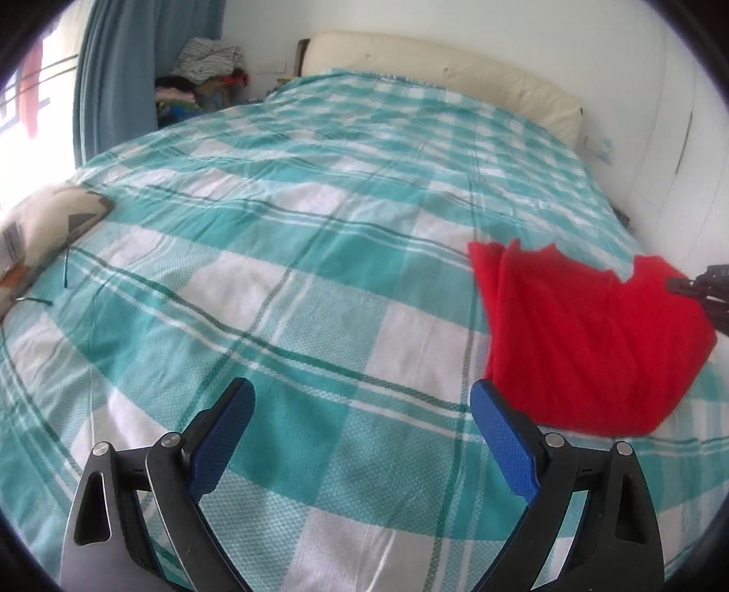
**What distance separates the cream headboard at column 438, row 68 from the checked bed at column 283, row 255? I need it in cm. No need to be exact. Return JSON.**
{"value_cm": 145}

**What's the range from the camera to the cream headboard at column 438, row 68? I need it in cm. No need to be exact. Return JSON.**
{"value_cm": 102}

**Would you say the checked bed at column 283, row 255 or the spot at pixel column 480, row 415 is farther from the camera? Return JSON.**
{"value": "checked bed at column 283, row 255"}

